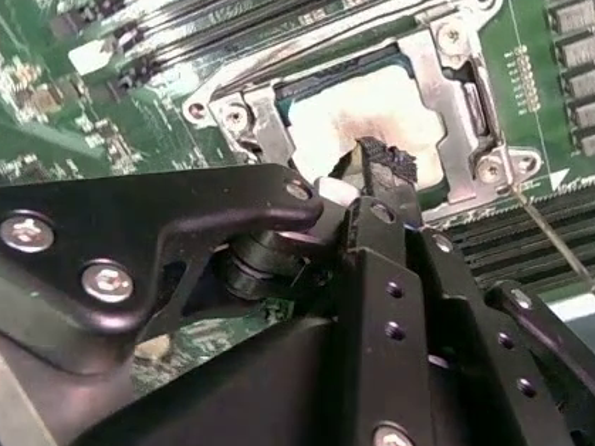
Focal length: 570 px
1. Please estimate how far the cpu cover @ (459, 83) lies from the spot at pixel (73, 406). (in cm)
approximately 13.6 cm
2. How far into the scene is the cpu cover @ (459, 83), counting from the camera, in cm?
approximately 16.2 cm
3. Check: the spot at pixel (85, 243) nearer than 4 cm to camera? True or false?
false
